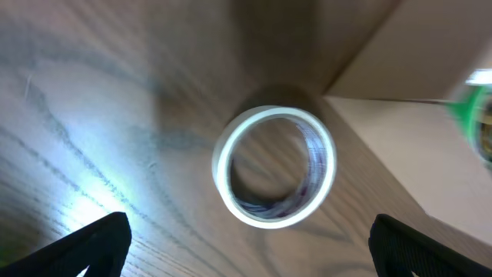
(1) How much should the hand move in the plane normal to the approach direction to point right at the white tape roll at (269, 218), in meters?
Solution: 0.017 m to the right and 0.070 m down
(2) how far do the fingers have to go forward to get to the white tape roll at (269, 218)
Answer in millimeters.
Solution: approx. 78 mm
